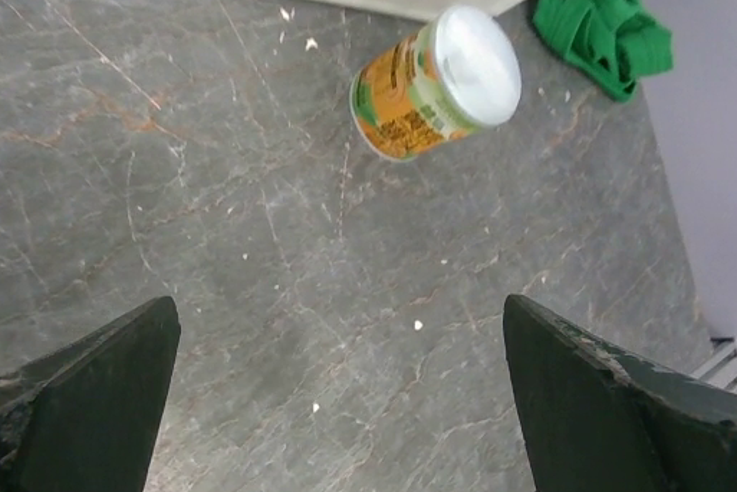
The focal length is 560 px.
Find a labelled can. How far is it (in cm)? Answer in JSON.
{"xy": [447, 85], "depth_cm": 32.2}
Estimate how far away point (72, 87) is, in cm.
27.5
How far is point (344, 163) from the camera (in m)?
0.37
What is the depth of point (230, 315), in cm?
30.3
